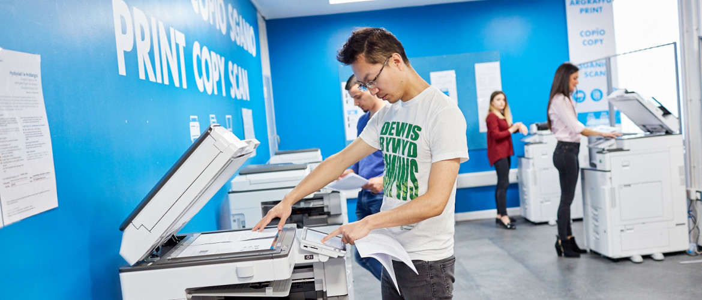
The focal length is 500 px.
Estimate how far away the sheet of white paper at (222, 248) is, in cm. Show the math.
Edge pixels: (173, 252), (272, 243)
True span: about 28.9 cm
Span in the image = sqrt((272 - 173)^2 + (252 - 243)^2) = 99 px
Distance = focal length * true span / span in the image = 500 * 28.9 / 99 = 146.0 cm
